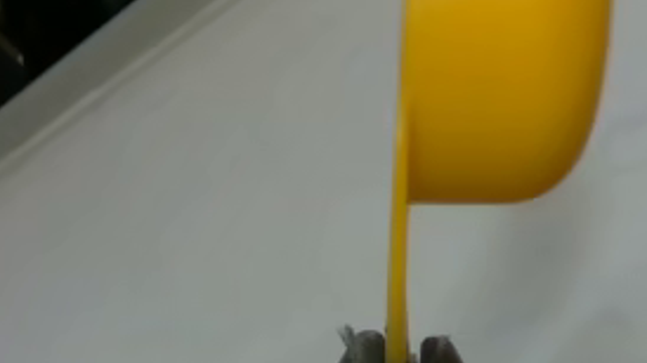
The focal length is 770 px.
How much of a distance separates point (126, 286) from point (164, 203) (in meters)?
0.07

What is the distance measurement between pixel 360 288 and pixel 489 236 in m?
0.09

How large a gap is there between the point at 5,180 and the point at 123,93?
0.347 ft

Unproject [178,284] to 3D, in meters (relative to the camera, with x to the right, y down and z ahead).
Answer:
(-0.087, 0.061, 0.492)

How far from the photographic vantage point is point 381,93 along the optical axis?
386 millimetres

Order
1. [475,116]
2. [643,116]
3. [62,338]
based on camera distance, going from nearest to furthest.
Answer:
1. [475,116]
2. [643,116]
3. [62,338]

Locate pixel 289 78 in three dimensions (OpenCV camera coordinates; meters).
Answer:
(-0.017, -0.053, 0.394)

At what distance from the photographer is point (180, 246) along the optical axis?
0.47 m

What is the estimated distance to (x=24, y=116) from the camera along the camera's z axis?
1.545 feet

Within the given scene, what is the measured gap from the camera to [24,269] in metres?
0.51

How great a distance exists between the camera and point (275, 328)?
49.5 centimetres

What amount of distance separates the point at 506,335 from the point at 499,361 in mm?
22

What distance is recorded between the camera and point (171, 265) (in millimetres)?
484

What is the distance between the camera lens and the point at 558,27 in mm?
97

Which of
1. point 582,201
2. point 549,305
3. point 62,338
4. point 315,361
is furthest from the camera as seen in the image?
point 62,338

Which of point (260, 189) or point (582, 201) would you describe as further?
point (260, 189)

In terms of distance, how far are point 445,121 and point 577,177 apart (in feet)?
1.01

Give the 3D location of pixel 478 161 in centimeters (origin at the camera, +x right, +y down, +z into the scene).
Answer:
(2.2, -0.3, 10.5)

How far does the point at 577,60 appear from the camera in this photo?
9.9 cm

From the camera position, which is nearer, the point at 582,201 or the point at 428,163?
the point at 428,163

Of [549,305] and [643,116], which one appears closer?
[643,116]

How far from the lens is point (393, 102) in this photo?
388mm

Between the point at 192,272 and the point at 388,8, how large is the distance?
0.701 feet
